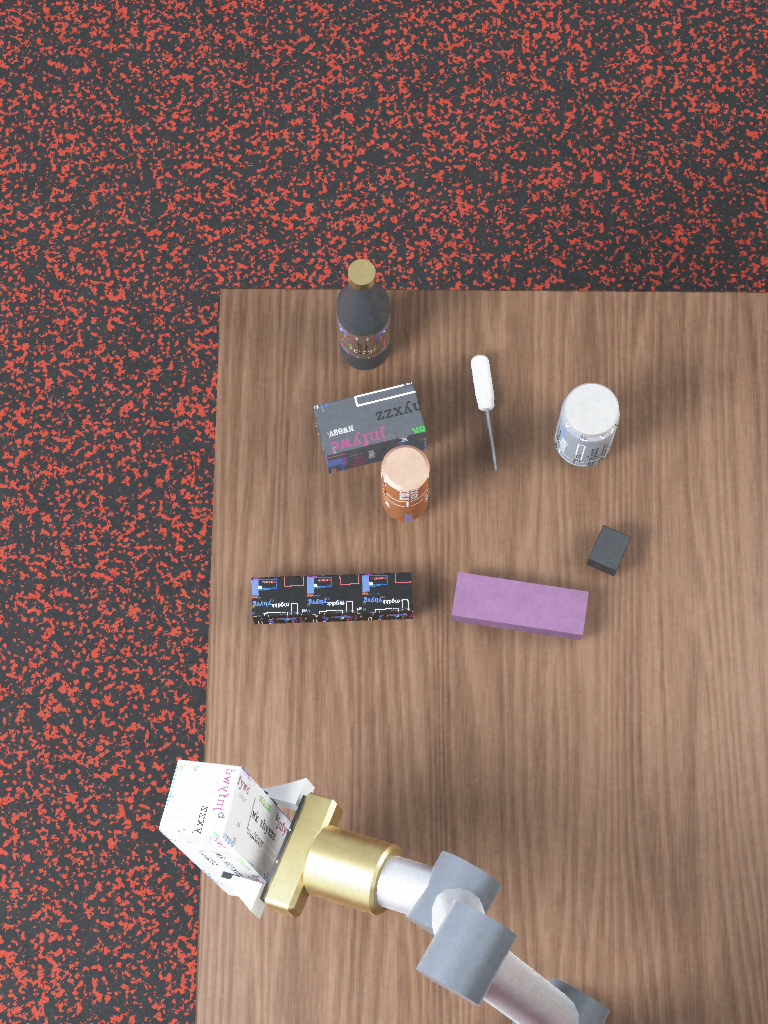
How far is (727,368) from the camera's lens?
2.394 metres

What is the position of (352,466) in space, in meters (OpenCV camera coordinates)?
(-0.037, -0.053, 2.357)

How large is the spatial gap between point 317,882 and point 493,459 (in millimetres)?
611

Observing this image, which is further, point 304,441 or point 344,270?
point 344,270

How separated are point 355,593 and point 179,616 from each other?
33.33 inches

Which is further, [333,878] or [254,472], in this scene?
[254,472]

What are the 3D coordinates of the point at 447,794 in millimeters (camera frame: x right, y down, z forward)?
(71, 316, 2260)

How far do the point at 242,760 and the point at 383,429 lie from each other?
40.6 cm

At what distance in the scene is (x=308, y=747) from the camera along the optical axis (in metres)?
2.276

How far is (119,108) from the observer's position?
3.306 metres

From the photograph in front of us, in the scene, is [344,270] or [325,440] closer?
[325,440]

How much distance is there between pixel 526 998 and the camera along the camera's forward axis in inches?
74.34

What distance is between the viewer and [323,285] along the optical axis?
3221 mm

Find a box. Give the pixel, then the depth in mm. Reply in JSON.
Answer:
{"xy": [332, 598], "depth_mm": 2279}

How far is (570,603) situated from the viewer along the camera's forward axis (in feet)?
7.508

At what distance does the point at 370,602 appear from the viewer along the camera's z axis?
2.278 metres

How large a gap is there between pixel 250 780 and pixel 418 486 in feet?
1.368

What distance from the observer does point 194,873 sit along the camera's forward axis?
2973 mm
